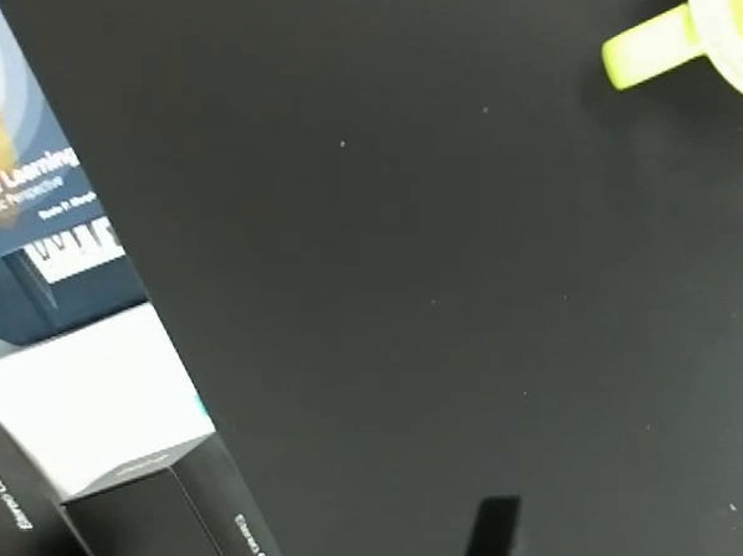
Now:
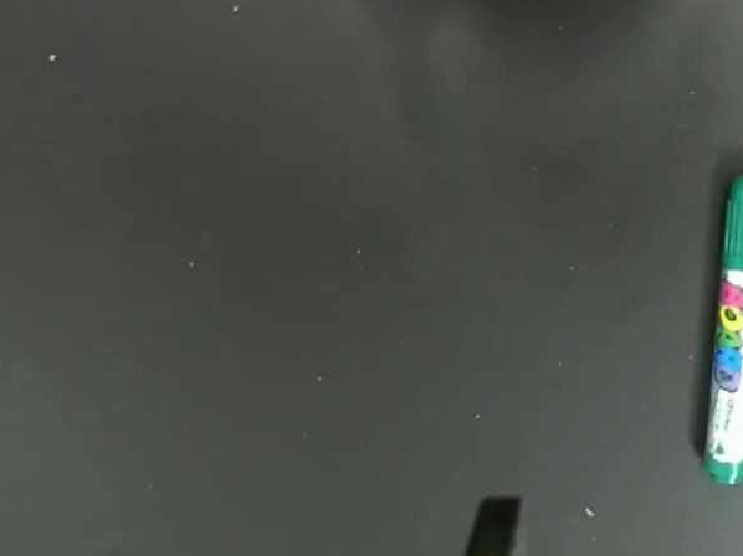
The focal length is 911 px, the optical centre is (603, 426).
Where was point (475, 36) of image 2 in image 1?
[671, 133]
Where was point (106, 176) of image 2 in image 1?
[373, 233]
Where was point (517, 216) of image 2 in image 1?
[693, 273]
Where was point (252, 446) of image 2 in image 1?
[467, 443]
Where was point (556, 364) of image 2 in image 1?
[715, 390]
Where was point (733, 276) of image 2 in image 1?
out of view
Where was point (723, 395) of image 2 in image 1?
out of view
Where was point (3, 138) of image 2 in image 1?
[297, 202]
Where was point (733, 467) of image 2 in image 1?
out of view
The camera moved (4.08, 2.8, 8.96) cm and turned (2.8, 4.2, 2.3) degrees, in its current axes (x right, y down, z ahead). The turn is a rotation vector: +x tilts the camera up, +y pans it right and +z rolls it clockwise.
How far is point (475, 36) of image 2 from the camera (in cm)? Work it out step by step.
Match in image 1: (671, 133)
Lens distortion: small
With the camera's turn undone = (671, 133) rotated by (-2.8, -4.2, -2.3) degrees = (593, 181)
Disparity in y = 181 − 36 = 145 px
Pixels from centre = 181 − 426 = -245 px
Depth = (focal length × move down − pixels from centre × move ahead) ÷ disparity = (911 × 2.8 − (-245) × 8.96) ÷ 145 = (2550.8 − (-2195.2)) ÷ 145 = 4746 ÷ 145 = 32.7 cm
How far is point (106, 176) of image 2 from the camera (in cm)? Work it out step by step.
Match in image 1: (373, 233)
Lens distortion: small
With the camera's turn undone = (373, 233) rotated by (-2.8, -4.2, -2.3) degrees = (296, 286)
Disparity in x = 296 − 106 = 190 px
Pixels from centre = 296 − 603 = -307 px
Depth = (focal length × move right − pixels from centre × move ahead) ÷ disparity = (911 × 4.08 − (-307) × 8.96) ÷ 190 = (3716.88 − (-2750.72)) ÷ 190 = 6467.6 ÷ 190 = 34.0 cm
